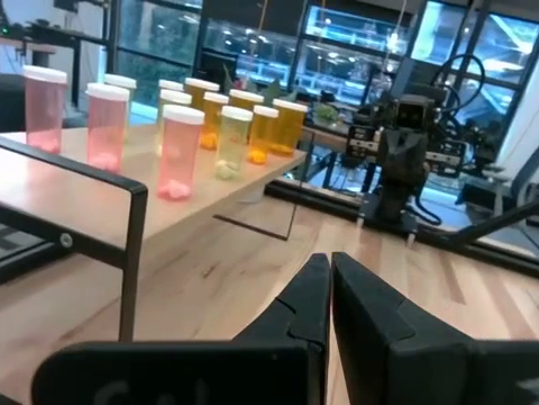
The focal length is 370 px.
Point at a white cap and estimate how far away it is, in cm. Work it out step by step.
Pixel: (181, 114)
Endpoints: (163, 111), (204, 118)
Size in pixels = √((204 − 163)² + (118 − 111)²) = 42 px
Real size ≈ 2.6 cm
Distance from the camera = focal length × real size ÷ size in pixels = 370 × 2.6 ÷ 42 = 22.9 cm
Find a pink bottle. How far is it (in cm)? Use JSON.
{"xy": [46, 80], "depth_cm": 25.6}
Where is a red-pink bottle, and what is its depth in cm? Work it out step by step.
Pixel: (106, 123)
Endpoints: (88, 128), (125, 128)
Size in pixels = 125 − 88 = 37 px
Real size ≈ 2.5 cm
Distance from the camera = focal length × real size ÷ size in pixels = 370 × 2.5 ÷ 37 = 25.0 cm
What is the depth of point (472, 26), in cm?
405.5
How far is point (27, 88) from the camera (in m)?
0.265
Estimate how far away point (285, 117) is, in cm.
45.9
